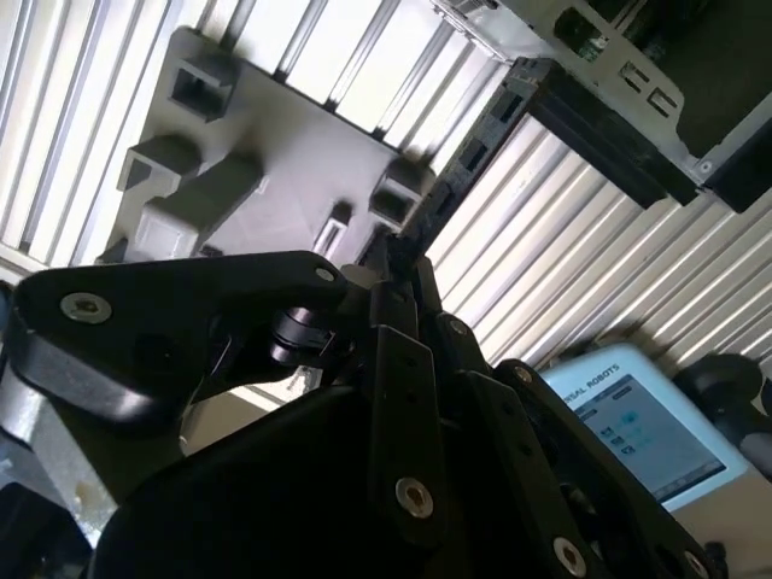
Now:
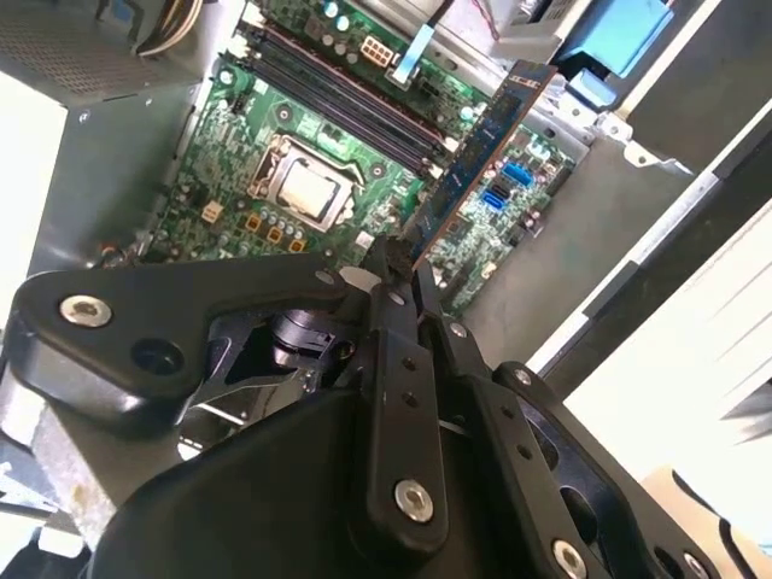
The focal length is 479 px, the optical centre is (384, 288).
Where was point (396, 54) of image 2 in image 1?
out of view
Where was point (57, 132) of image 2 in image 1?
out of view
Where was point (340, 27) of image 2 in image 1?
out of view
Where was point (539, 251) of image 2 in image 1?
out of view
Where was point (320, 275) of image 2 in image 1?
on the gripper
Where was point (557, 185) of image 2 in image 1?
out of view
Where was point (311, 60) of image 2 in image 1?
out of view
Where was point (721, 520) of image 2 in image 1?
out of view
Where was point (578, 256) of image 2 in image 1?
out of view
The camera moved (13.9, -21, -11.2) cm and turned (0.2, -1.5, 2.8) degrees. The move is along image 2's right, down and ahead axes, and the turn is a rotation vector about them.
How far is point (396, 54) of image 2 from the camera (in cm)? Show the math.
Same point in image 1: out of view, so can't triangulate
Depth ≈ 30.3 cm
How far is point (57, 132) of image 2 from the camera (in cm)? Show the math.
Same point in image 1: out of view, so can't triangulate
Depth ≈ 19.9 cm
